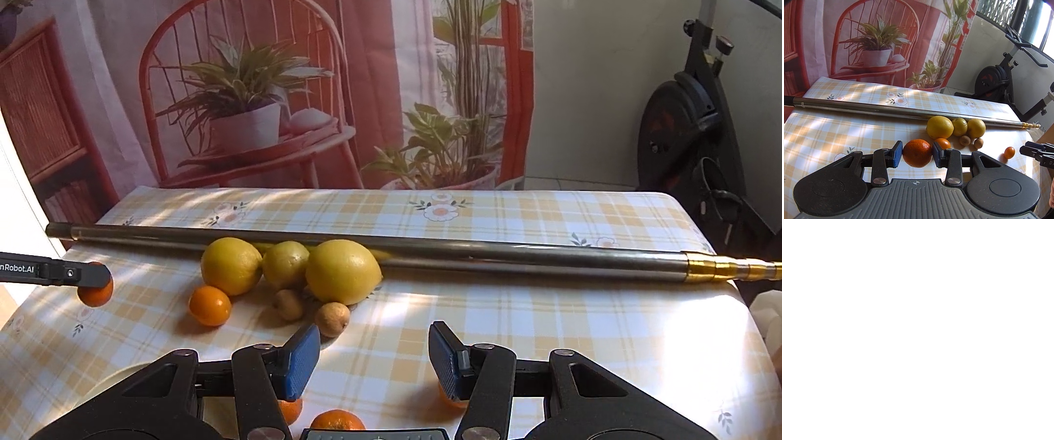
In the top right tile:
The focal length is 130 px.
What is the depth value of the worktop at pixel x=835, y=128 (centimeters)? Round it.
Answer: around 24 centimeters
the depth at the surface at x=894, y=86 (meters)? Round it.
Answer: around 0.43 meters
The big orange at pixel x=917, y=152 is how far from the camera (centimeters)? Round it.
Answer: around 13 centimeters
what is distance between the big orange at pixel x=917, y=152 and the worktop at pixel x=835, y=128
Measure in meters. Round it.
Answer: around 0.22 meters
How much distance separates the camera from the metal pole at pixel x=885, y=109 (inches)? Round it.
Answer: around 11 inches
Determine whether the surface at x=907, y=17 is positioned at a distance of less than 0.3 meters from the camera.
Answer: no
